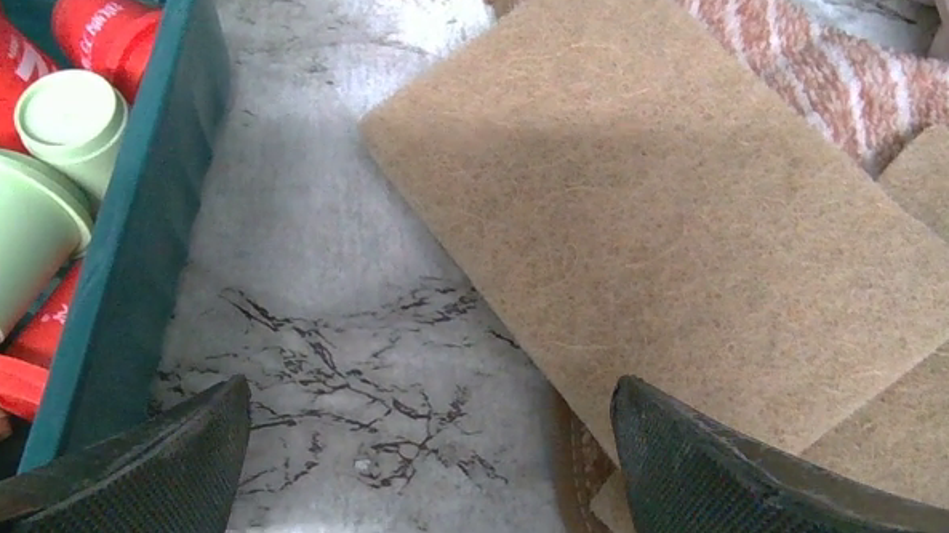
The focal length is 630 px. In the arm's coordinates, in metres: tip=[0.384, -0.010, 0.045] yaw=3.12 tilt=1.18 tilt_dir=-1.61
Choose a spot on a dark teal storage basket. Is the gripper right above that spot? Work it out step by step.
Dark teal storage basket: pixel (108, 359)
Where the gripper would land: (416, 419)
Gap right in the image ≈ -0.061 m
Gap up in the image ≈ 0.003 m
Image right, in the arm's axes = (cos(yaw), sin(yaw)) = (cos(3.12), sin(3.12)) = (-1.000, 0.022)
Image up, in the arm's axes = (-sin(yaw), cos(yaw)) = (-0.022, -1.000)
Move = gap right · image right + gap up · image up = -0.061 · (-1.000, 0.022) + 0.003 · (-0.022, -1.000) = (0.061, -0.004) m
Target = tip + move = (0.384, -0.010) + (0.061, -0.004) = (0.445, -0.014) m
Distance to move = √(0.061² + (-0.004)²) = 0.061 m
Lined up (within 0.02 m)? 0.061 ≥ 0.02, so no
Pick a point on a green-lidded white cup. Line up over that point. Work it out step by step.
Green-lidded white cup: pixel (5, 221)
Where the gripper would land: (416, 419)
Gap right in the image ≈ -0.091 m
Gap up in the image ≈ 0.035 m
Image right, in the arm's axes = (cos(yaw), sin(yaw)) = (cos(3.12), sin(3.12)) = (-1.000, 0.022)
Image up, in the arm's axes = (-sin(yaw), cos(yaw)) = (-0.022, -1.000)
Move = gap right · image right + gap up · image up = -0.091 · (-1.000, 0.022) + 0.035 · (-0.022, -1.000) = (0.090, -0.037) m
Target = tip + move = (0.384, -0.010) + (0.090, -0.037) = (0.474, -0.047) m
Distance to move = √(0.090² + (-0.037)²) = 0.097 m
Lined up before moving (within 0.02 m)? 0.097 ≥ 0.02, so no
